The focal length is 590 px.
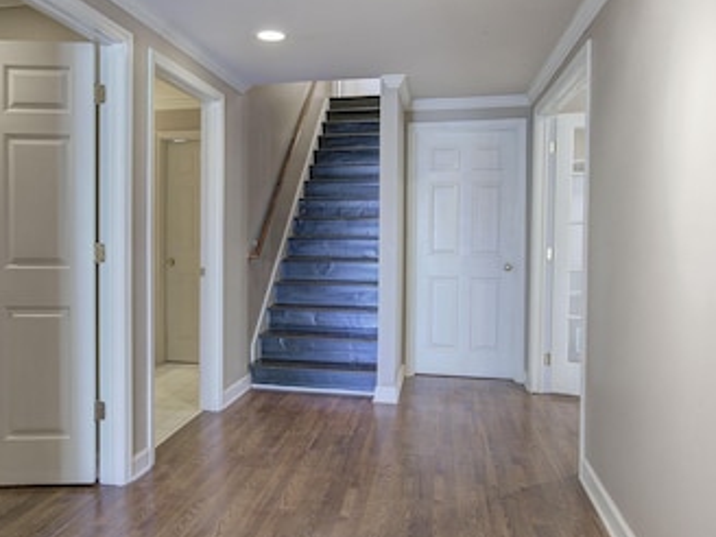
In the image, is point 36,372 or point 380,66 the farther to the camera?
point 380,66

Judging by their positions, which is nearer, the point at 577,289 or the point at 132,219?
the point at 132,219

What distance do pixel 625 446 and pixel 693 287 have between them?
0.85 metres

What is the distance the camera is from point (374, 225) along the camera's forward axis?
5.55m

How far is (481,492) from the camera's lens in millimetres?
2849

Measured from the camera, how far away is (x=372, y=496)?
2.75m

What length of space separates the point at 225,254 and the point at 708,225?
2.92 m

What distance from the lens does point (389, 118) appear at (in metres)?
4.05

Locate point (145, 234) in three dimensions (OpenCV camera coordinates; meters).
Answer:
(-1.07, -0.17, 2.87)

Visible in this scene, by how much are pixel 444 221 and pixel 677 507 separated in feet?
10.8

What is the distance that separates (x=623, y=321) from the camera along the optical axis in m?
2.37

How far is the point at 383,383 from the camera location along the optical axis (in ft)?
13.9

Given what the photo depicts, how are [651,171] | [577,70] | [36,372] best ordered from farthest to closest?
[577,70] > [36,372] > [651,171]

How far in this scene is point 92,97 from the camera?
8.35 ft

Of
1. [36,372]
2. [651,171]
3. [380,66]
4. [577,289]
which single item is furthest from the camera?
[577,289]

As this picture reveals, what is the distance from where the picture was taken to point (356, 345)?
4683 millimetres

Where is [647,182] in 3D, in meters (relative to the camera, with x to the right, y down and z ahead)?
(0.97, -0.30, 2.12)

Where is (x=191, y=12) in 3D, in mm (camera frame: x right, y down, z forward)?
(-825, -1258, 2784)

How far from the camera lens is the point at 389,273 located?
162 inches

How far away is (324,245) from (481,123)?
1723 millimetres

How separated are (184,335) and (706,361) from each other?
4.63 metres

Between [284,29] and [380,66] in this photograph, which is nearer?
[284,29]

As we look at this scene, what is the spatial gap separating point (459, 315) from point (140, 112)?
123 inches
